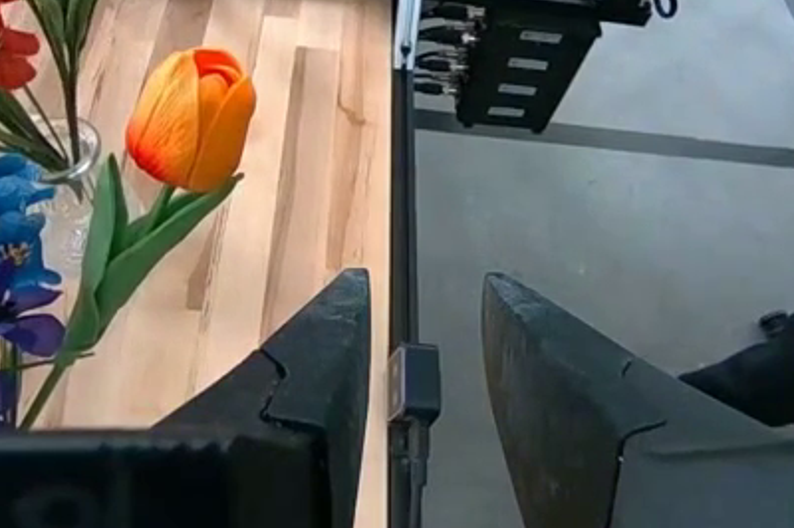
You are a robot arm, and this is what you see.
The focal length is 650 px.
What lateral offset do the fingertips have to make up to be aligned with the orange tulip in centimetres? Positive means right. -> -6.0
From the fingertips, how far forward (along the gripper axis) is the orange tulip in centimetres? -> 8.1
